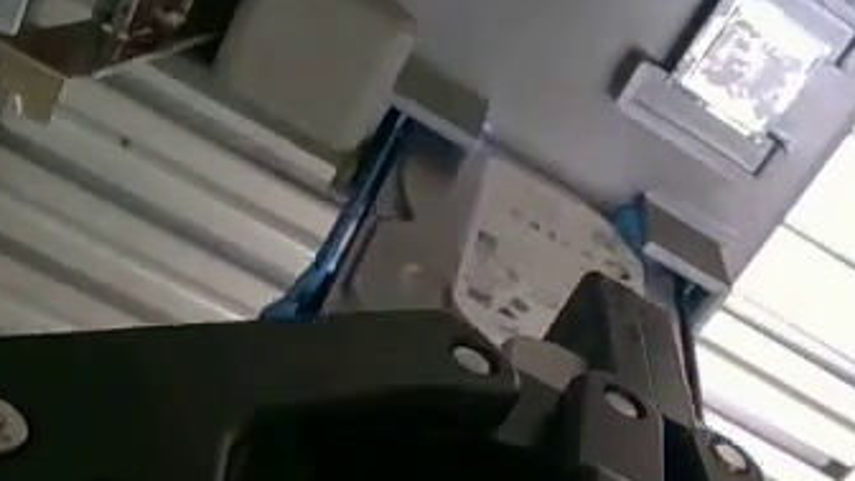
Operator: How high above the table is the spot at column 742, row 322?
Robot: Approximately 0 cm
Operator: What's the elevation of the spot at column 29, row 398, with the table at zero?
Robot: Approximately 27 cm
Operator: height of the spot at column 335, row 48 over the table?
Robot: Approximately 14 cm
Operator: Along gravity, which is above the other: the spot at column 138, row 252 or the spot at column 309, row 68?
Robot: The spot at column 309, row 68
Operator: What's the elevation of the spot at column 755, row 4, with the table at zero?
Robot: Approximately 2 cm
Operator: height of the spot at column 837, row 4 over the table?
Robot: Approximately 2 cm
